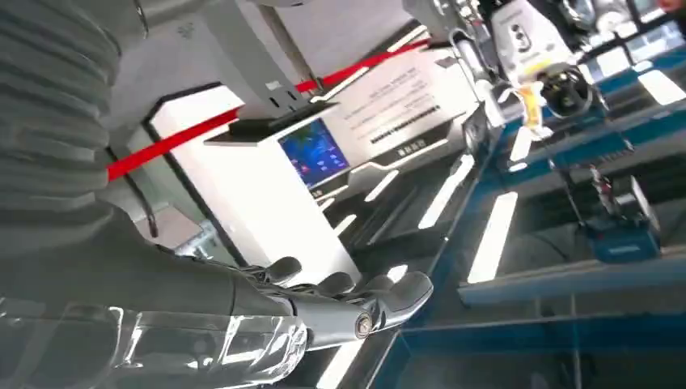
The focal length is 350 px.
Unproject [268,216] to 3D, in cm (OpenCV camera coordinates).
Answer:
(-71.7, 18.0, 334.1)

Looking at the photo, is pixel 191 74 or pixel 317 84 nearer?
pixel 317 84

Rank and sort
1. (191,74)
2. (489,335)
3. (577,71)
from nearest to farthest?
1. (577,71)
2. (489,335)
3. (191,74)

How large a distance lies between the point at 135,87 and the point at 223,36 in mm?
1910

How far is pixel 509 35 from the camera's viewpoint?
1559 millimetres

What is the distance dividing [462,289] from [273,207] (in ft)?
6.15

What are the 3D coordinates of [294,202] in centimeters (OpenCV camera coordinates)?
(-50.4, 4.4, 359.1)

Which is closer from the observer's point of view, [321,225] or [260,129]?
[260,129]

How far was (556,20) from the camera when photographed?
1.46m

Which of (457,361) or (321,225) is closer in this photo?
(457,361)

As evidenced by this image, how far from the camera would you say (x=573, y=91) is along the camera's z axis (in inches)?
64.50

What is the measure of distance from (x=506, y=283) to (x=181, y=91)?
3.12 metres

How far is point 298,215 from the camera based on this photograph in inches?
140.94

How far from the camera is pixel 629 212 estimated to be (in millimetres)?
1653

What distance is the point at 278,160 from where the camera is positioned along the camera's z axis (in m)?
3.59

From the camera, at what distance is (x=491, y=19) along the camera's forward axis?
157.5cm

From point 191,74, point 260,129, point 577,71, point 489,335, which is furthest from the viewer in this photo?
point 191,74

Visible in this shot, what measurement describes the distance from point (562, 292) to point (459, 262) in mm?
884

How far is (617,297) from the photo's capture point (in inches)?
75.59

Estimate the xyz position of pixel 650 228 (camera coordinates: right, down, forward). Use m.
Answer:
(1.451, 0.146, 1.634)

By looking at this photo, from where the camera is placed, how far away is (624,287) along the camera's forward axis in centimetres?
188.1

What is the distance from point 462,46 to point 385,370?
1862 mm

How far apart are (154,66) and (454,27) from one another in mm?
2134
